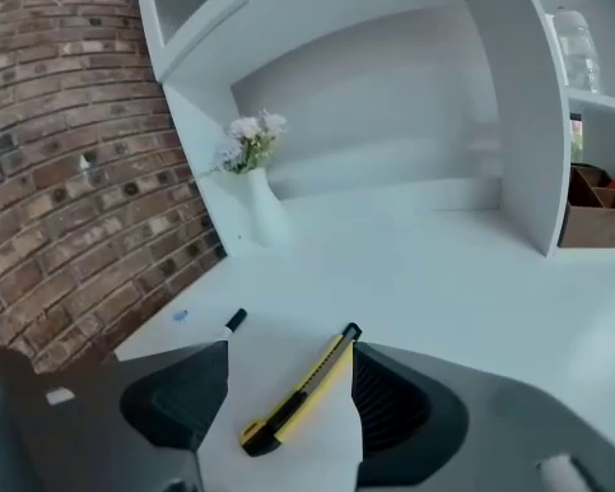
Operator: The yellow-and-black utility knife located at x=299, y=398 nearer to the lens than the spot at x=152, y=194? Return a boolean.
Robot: True
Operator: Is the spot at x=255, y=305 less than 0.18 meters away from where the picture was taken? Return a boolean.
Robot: False
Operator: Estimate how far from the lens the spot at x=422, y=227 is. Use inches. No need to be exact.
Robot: 16 inches
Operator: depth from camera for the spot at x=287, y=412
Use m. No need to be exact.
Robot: 0.14 meters
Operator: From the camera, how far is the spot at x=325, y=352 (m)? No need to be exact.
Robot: 0.19 meters
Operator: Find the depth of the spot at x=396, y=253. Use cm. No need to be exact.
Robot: 34 centimeters
